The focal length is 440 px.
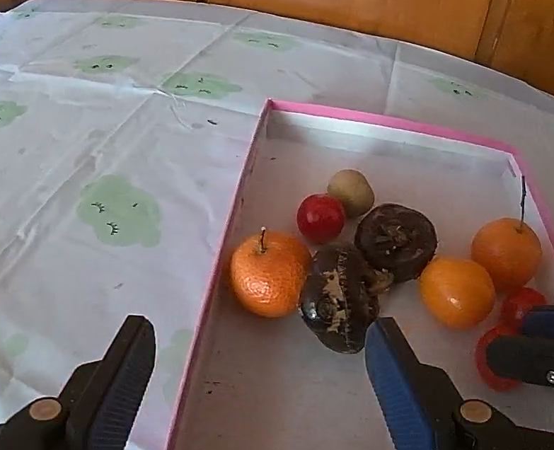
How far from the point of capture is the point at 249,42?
0.422 m

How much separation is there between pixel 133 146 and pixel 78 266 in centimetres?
10.8

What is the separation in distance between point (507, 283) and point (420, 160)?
122 mm

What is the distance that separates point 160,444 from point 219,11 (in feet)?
1.589

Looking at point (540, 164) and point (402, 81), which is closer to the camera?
point (540, 164)

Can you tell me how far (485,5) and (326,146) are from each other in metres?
0.329

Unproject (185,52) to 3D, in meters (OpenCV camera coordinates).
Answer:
(-0.089, -0.168, 0.394)

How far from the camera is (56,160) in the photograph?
0.894 ft

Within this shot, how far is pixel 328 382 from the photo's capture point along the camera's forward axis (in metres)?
0.182

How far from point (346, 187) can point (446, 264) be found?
0.237 ft

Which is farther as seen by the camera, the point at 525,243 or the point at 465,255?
the point at 465,255

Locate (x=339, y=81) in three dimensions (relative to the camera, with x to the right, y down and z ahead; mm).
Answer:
(58, -130, 378)

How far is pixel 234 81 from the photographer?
1.175ft

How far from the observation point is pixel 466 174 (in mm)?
298

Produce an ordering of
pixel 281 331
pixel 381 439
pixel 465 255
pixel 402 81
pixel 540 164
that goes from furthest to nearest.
pixel 402 81 > pixel 540 164 > pixel 465 255 > pixel 281 331 > pixel 381 439

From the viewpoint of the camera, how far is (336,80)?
0.380m

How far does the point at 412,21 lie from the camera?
477 millimetres

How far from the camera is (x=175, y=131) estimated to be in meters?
0.304

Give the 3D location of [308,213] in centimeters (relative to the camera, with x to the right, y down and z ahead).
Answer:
(1.6, -0.6, 22.6)

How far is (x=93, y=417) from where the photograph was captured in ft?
0.235

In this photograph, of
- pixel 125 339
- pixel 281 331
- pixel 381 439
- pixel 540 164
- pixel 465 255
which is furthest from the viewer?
pixel 540 164

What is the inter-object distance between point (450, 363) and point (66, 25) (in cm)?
53.2

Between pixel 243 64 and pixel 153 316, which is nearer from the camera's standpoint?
pixel 153 316
